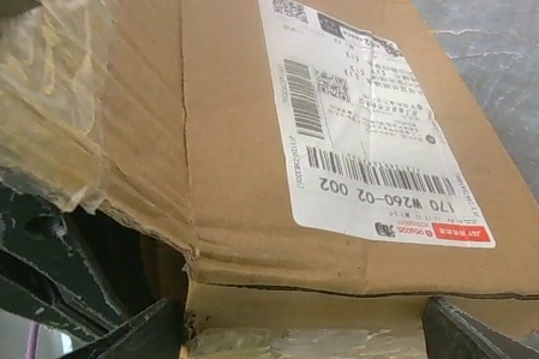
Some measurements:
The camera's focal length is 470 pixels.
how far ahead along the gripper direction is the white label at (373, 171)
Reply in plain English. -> Only counting the approach direction, the white label is forward of the fingertip plane by 0.039 metres.
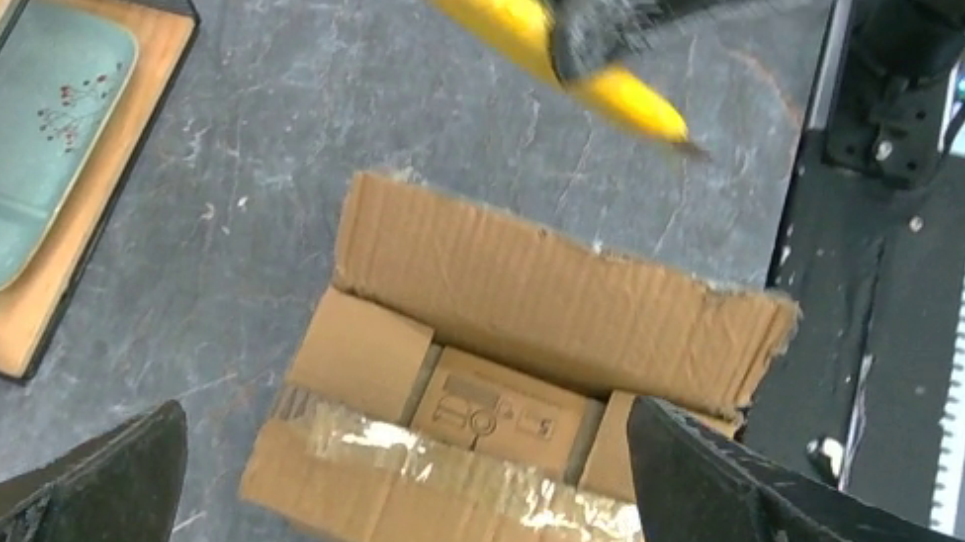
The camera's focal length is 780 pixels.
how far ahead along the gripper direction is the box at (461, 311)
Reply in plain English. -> Only counting the approach direction, the box at (461, 311) is forward of the fingertip plane by 0.155 metres.
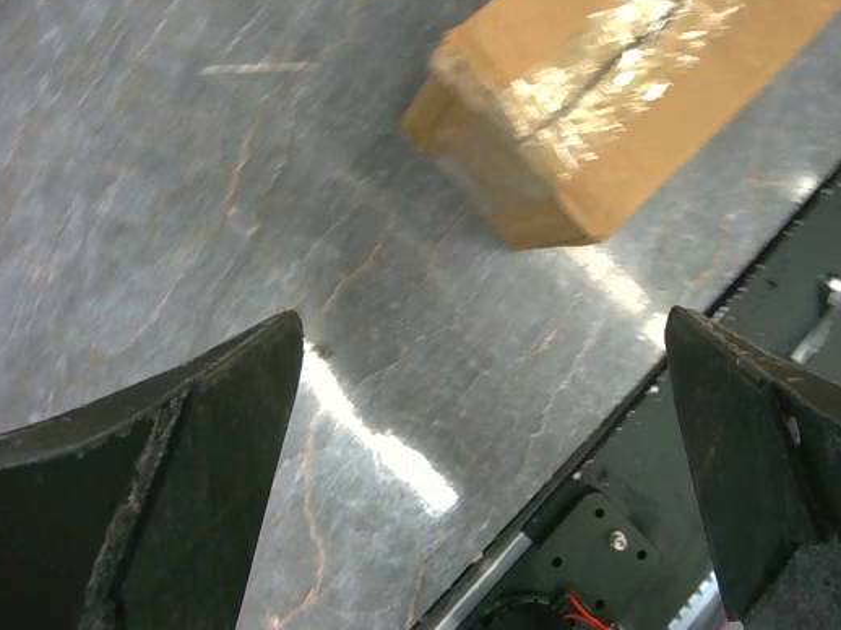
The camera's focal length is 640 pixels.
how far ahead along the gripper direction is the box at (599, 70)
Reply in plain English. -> Only counting the approach direction, the box at (599, 70) is forward of the fingertip plane by 0.159 metres.
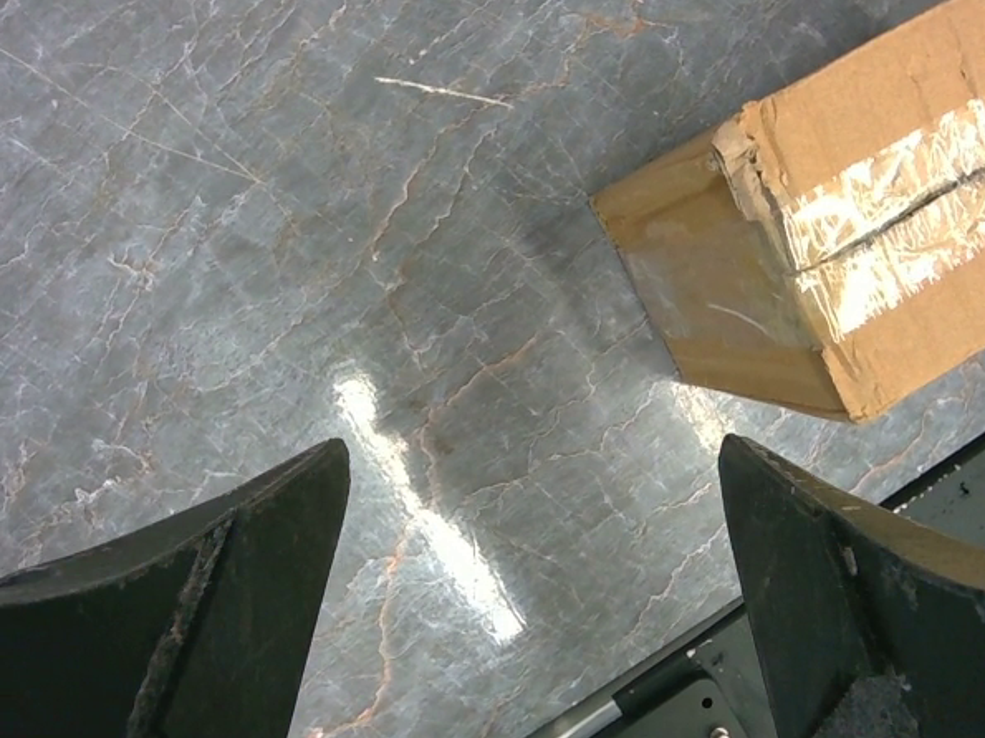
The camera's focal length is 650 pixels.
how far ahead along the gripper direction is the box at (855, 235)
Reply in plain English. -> Only counting the approach direction, the box is forward of the fingertip plane by 0.087 metres.
